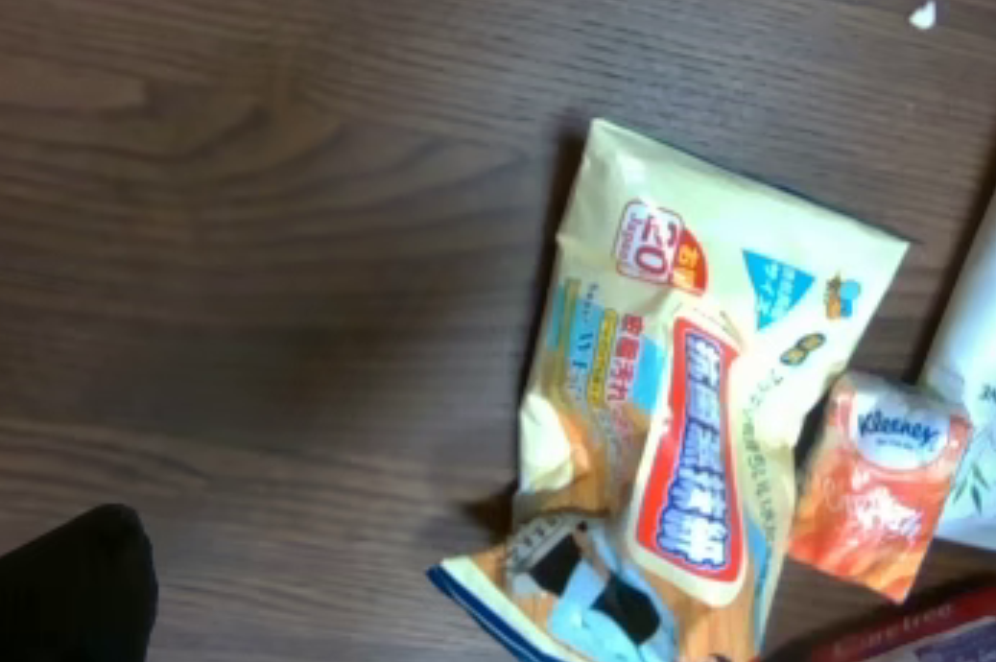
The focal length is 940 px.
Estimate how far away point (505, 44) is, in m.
0.344
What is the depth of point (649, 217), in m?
0.314
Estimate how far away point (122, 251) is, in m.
0.325
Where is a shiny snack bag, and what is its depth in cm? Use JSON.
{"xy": [721, 283], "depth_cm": 32.1}
